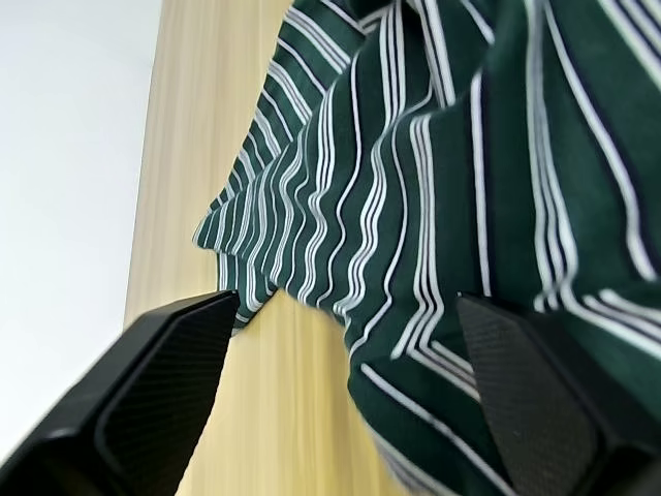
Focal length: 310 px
**Question:** Does the camera see pixel [316, 214] from a shorter distance than pixel [426, 390]? Yes or no?
**Answer:** no

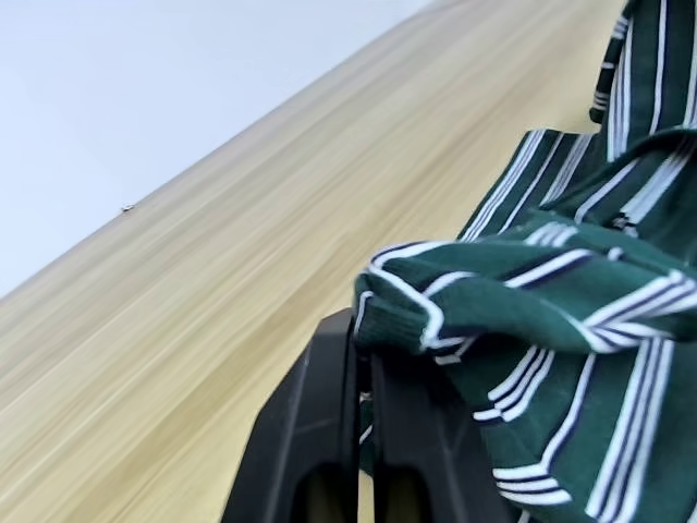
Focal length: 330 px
**Question:** Does the camera see pixel [133, 111] from a shorter distance than pixel [474, 317]? Yes or no?
**Answer:** no

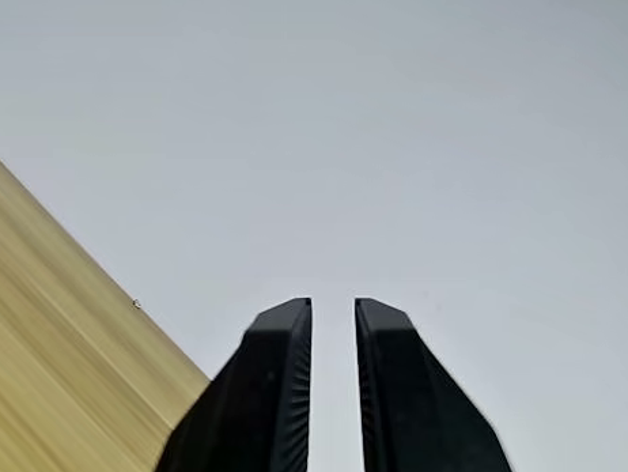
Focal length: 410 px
**Question:** Does the camera see pixel [125, 316] from a shorter distance than pixel [0, 381]? Yes or no?
**Answer:** no

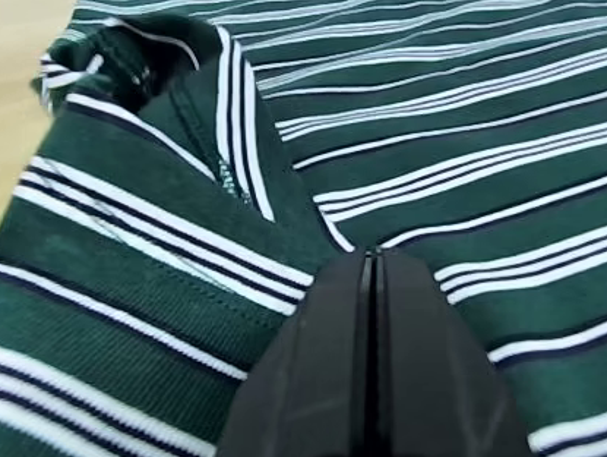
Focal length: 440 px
**Question:** Does the camera see pixel [129, 6] from a shorter distance than pixel [243, 224]? Yes or no?
**Answer:** no

